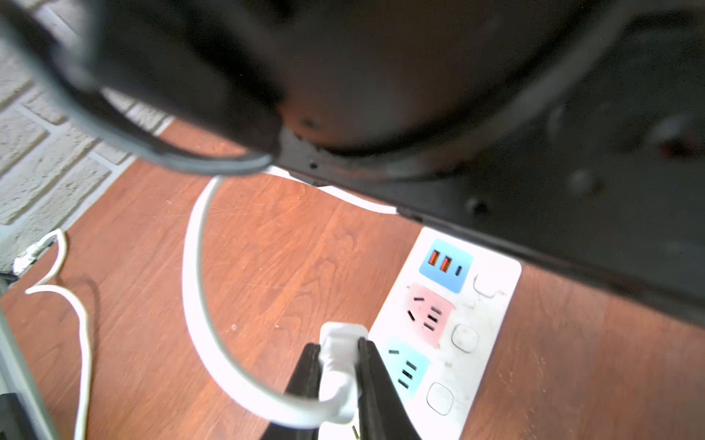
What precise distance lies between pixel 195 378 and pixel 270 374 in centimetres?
7.5

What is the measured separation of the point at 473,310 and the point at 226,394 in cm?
22.6

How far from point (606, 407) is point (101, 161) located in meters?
0.646

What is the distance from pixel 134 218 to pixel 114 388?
189 millimetres

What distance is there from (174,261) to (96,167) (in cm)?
25.4

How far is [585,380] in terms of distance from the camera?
0.579ft

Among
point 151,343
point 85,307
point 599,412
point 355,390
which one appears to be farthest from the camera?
point 85,307

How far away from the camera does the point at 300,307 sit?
23.7cm

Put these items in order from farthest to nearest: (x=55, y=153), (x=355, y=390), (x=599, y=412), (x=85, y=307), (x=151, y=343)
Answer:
1. (x=55, y=153)
2. (x=85, y=307)
3. (x=151, y=343)
4. (x=599, y=412)
5. (x=355, y=390)

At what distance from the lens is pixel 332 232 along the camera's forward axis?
0.861ft

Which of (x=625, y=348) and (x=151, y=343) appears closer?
(x=625, y=348)

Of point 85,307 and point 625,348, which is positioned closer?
point 625,348

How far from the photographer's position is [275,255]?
0.871ft

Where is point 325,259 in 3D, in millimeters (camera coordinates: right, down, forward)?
(-19, 39, 252)

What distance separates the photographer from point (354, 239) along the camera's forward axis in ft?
0.834

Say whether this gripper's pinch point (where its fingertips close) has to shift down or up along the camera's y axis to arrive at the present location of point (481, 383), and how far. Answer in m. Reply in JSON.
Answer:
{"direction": "down", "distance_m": 0.067}

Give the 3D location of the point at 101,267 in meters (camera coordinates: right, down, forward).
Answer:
(-0.302, 0.058, 0.309)

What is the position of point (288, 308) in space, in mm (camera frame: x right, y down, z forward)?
(-53, 82, 239)

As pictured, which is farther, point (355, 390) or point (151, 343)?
point (151, 343)

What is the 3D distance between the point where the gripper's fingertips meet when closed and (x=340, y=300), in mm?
139

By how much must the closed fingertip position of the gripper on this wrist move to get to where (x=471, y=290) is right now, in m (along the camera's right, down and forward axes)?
(0.110, 0.008, 0.118)

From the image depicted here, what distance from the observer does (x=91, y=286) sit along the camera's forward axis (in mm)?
299

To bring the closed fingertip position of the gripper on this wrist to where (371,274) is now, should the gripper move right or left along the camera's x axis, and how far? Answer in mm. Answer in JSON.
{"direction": "right", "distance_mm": 26}

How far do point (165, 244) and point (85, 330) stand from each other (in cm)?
11.3

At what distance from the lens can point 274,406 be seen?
6.1 centimetres

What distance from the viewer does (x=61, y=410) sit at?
243mm

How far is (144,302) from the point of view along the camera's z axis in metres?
0.275
